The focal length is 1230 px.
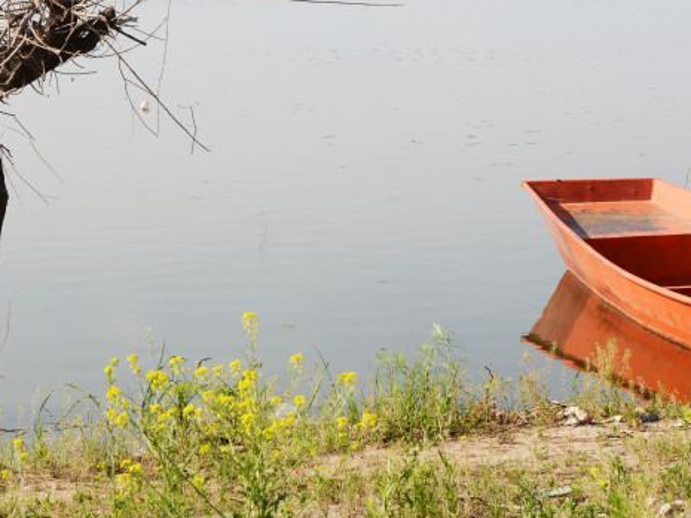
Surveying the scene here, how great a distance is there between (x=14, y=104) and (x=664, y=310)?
36.0 ft

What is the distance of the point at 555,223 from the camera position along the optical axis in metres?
10.3

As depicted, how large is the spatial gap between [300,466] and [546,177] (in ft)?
25.7

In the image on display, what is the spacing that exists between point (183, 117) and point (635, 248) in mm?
7686

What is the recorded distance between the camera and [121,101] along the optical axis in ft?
55.7

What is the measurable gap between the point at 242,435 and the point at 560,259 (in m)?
6.87

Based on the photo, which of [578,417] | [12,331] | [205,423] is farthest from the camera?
[12,331]

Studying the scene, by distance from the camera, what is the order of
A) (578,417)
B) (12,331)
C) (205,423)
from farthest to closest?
1. (12,331)
2. (578,417)
3. (205,423)

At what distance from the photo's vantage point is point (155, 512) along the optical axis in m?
4.77

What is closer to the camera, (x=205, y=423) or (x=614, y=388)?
(x=205, y=423)

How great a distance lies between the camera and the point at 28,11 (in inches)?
265

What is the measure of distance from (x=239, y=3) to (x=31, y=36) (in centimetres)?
1898

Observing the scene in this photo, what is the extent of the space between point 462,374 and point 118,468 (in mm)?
2907

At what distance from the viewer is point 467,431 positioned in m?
7.12

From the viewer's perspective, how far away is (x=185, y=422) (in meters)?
5.86

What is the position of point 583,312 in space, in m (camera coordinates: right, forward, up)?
(1.96, 10.05, -0.44)

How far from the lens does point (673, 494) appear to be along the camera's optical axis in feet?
17.5

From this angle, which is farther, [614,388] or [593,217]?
[593,217]

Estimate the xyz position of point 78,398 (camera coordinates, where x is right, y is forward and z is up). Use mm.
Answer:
(-1811, 8701, -941)

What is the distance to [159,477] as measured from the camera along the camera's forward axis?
5.93m

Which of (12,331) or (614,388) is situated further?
(12,331)

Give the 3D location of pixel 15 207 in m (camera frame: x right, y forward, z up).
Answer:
(-3.30, 12.71, 0.54)

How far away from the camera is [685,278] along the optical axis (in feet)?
33.5
